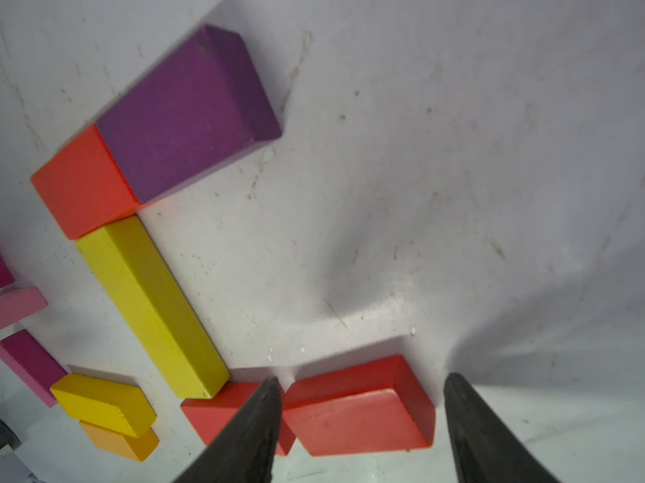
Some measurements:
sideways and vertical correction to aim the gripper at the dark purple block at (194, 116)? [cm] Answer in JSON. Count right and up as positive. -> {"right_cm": -4.8, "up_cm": 8.2}
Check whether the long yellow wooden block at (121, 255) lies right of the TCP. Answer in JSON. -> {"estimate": false}
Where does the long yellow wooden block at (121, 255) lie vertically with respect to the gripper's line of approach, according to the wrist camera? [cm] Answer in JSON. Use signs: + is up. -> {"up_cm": 2.9}
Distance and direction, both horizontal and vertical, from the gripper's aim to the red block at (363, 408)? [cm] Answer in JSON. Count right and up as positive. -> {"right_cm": 0.1, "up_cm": -1.2}
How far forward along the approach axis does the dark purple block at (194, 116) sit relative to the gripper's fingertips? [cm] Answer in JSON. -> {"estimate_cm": 2.1}
